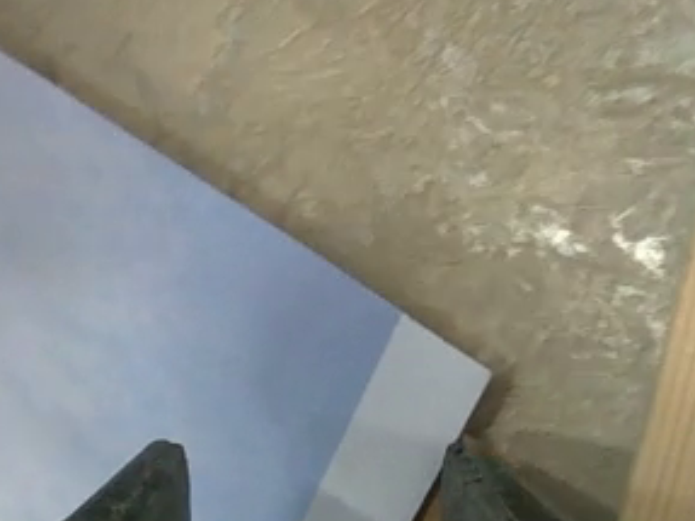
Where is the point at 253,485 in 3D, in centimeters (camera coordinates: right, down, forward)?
(-1.6, 3.8, 17.6)

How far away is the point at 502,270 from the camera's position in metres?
0.15

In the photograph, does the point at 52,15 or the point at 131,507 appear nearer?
the point at 131,507

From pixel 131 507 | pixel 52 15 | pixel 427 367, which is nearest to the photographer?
pixel 131 507

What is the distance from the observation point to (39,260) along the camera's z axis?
0.21 metres

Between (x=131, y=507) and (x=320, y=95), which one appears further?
(x=320, y=95)

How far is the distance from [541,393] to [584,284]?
1.7cm

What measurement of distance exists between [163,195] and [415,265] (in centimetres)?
5.2

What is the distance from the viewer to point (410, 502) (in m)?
0.16

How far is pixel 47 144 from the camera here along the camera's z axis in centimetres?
20.5

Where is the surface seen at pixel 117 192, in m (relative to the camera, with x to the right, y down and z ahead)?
(-0.042, -0.012, 0.195)

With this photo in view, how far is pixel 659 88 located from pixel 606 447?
4.9 centimetres

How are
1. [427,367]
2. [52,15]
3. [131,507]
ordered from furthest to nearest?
1. [52,15]
2. [427,367]
3. [131,507]

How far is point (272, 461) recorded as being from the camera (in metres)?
0.17

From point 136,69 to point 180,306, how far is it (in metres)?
0.05

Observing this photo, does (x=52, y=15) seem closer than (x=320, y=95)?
No

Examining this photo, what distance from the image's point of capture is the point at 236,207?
180 millimetres

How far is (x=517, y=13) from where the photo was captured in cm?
15.6

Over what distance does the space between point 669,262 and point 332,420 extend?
0.191 ft

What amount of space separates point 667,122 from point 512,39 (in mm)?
26

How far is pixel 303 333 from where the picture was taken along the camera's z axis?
0.17m

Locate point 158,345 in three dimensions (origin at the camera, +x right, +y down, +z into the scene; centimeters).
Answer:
(-3.4, 1.5, 18.8)

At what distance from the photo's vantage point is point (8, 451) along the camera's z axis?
0.686 ft
